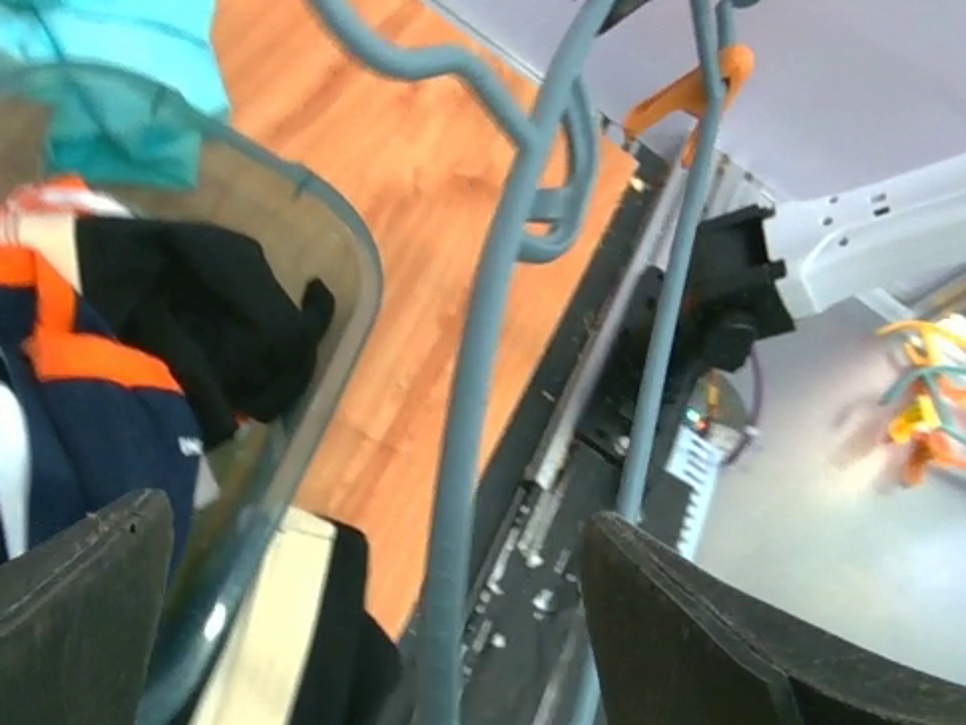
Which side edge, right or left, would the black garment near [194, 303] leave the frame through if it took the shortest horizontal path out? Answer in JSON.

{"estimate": "left"}

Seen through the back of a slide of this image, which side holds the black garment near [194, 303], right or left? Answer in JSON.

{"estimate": "right"}

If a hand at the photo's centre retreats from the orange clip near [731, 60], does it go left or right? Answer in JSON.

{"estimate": "left"}

